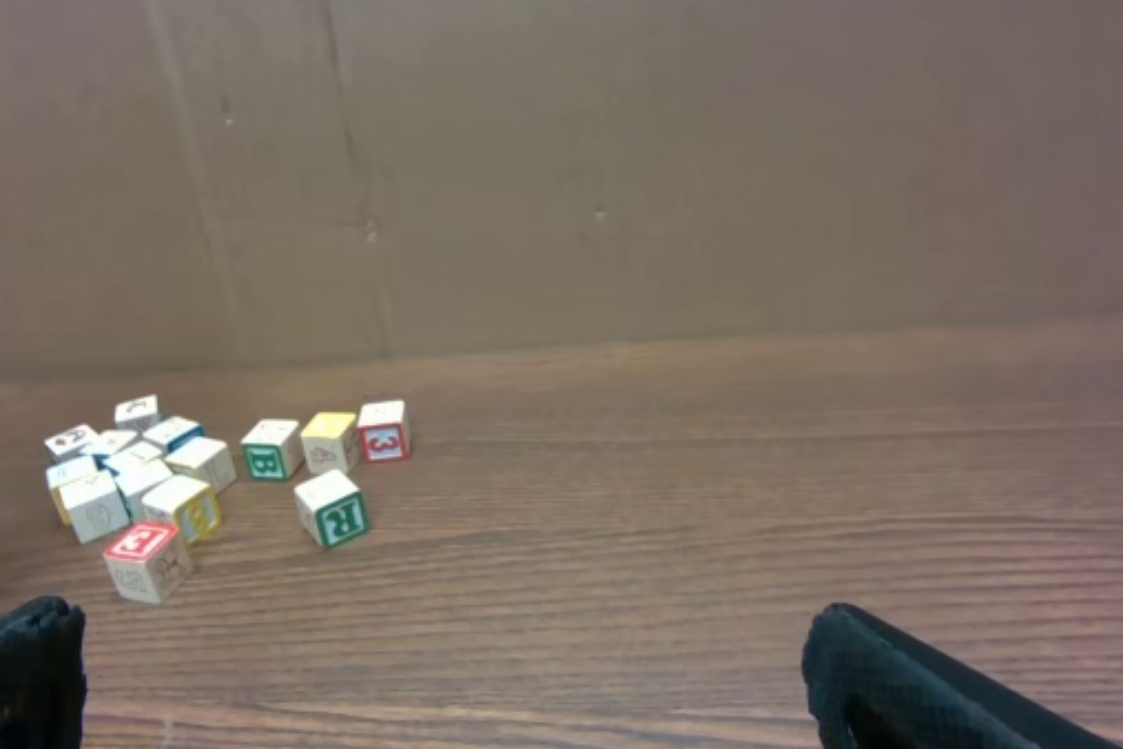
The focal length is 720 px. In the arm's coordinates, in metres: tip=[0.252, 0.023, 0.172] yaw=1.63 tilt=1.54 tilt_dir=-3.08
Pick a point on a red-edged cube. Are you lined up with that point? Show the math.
Red-edged cube: pixel (384, 424)
Where the gripper would land if it went straight down: below the image
Offset right in the image ≈ -0.076 m
Offset up in the image ≈ 0.347 m
Image right, in the arm's axes = (cos(yaw), sin(yaw)) = (cos(1.63), sin(1.63)) = (-0.059, 0.998)
Image up, in the arm's axes = (-sin(yaw), cos(yaw)) = (-0.998, -0.059)
Move = offset right × image right + offset up × image up = -0.076 × (-0.059, 0.998) + 0.347 × (-0.998, -0.059) = (-0.342, -0.096) m
Target = tip + move = (0.252, 0.023) + (-0.342, -0.096) = (-0.090, -0.073) m
Distance to move = √((-0.342)² + (-0.096)²) = 0.355 m
Lined up (within 0.02 m)? 0.355 ≥ 0.02, so no
